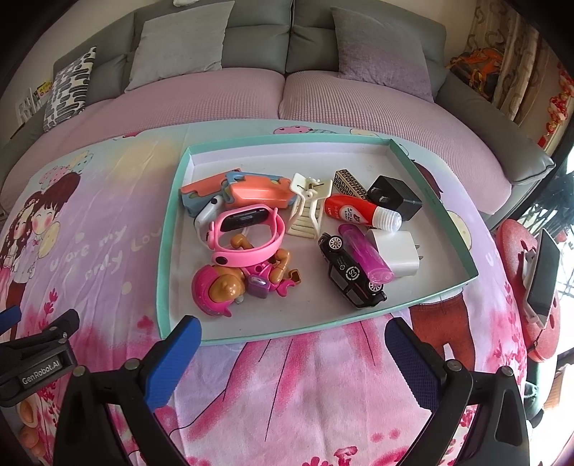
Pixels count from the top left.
* **range to the shallow teal-rimmed tray at pixel [172, 201]:** 195mm
* **the purple tube at pixel [366, 256] z-depth:** 161mm
* **closer: the pink toy dog at pixel [230, 287] or the white charger at pixel [398, 251]:** The pink toy dog
* **the black charger at pixel [395, 197]/the black toy car at pixel [350, 276] closer to camera:** The black toy car
* **range to the red glue bottle at pixel [359, 213]:** 190mm
* **depth reading for the cream clip at pixel [309, 208]:** 189mm
* **nearer item, the surface at [336, 251] vs the surface at [410, 128]:** The surface at [336, 251]
